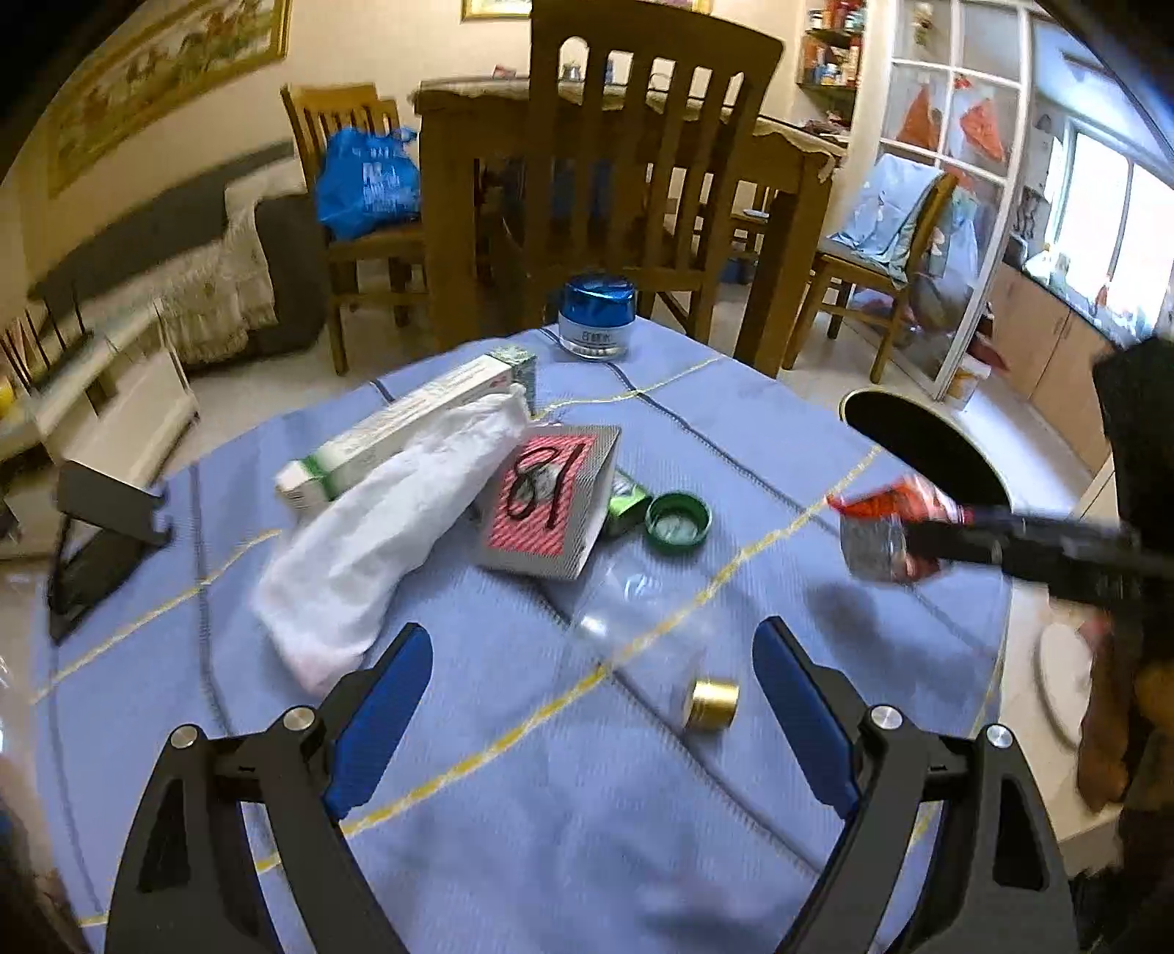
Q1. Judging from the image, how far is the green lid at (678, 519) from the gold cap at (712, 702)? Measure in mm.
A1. about 106 mm

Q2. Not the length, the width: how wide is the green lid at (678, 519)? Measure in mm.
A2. about 35 mm

